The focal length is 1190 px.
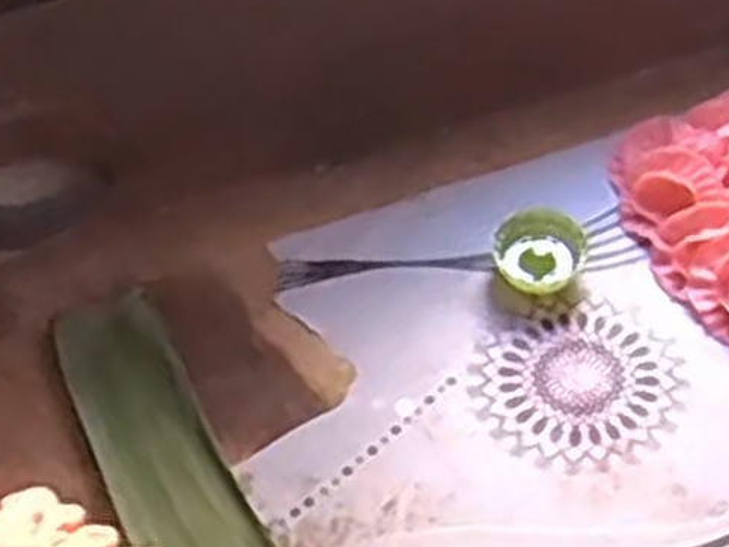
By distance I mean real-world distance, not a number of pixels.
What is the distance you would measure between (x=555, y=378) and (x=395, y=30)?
1.114 feet

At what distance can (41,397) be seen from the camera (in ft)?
2.437

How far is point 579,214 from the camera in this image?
80.7 cm

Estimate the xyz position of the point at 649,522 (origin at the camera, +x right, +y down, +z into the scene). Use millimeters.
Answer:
(161, 141, 660)

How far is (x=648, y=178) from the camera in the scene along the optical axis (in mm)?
787

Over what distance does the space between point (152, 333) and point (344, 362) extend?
0.389 ft

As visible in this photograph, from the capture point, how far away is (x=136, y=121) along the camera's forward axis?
85.8cm

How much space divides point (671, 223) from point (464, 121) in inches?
9.12

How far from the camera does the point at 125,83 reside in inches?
33.70

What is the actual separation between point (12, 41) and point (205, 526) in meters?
0.346

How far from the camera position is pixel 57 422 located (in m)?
0.733

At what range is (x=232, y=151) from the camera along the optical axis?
891 millimetres

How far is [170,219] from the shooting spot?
847 millimetres

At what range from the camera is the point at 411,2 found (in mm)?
928

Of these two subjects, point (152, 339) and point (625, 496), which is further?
point (152, 339)

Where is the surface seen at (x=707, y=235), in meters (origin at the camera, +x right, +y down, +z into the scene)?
(0.223, -0.025, 0.753)

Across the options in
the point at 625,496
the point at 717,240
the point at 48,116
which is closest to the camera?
the point at 625,496

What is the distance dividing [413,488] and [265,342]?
5.37 inches

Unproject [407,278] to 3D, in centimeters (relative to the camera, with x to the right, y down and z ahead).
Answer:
(3.0, 0.3, 79.5)

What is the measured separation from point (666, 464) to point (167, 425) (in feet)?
0.963

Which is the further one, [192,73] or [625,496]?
[192,73]

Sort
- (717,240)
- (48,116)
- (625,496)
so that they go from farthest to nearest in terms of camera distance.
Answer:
(48,116) → (717,240) → (625,496)

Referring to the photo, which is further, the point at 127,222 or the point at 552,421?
the point at 127,222
